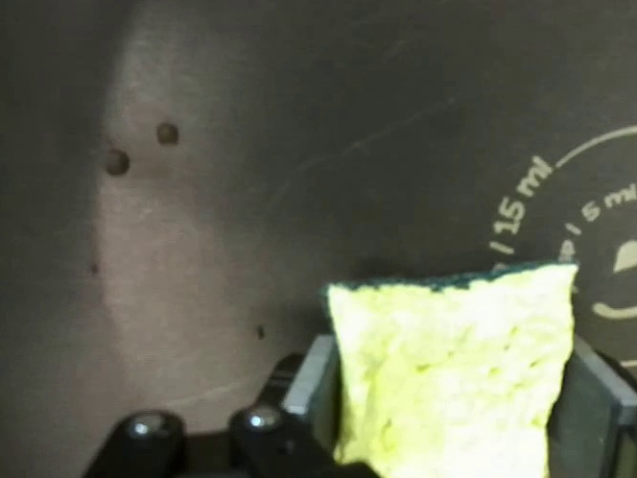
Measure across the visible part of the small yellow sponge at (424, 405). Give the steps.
Actual size ≈ 4.6 cm
Edge pixels: (342, 410), (557, 397)
Size in the image = √((557 - 342)² + (410 - 397)²) = 215 px
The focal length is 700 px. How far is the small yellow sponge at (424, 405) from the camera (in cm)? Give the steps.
Depth = focal length · actual size / size in the image = 700 · 4.6 / 215 = 15.0 cm
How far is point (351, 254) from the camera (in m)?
0.16
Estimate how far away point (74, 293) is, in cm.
16.3
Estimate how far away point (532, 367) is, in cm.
14.8
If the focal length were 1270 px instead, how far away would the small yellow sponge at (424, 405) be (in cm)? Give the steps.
Depth = focal length · actual size / size in the image = 1270 · 4.6 / 215 = 27.2 cm
